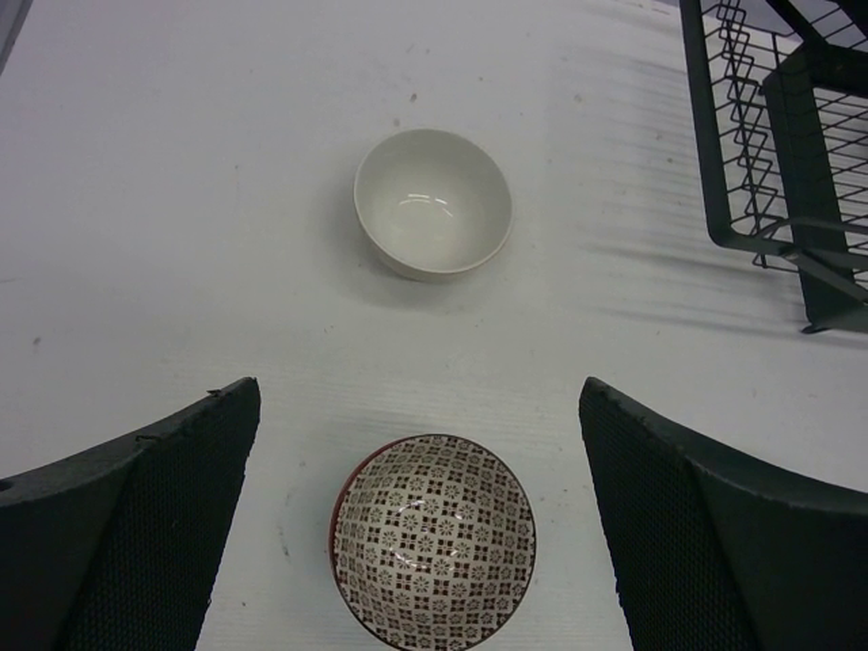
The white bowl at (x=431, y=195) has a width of 0.11 m.
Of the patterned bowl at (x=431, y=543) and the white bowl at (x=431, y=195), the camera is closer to the patterned bowl.
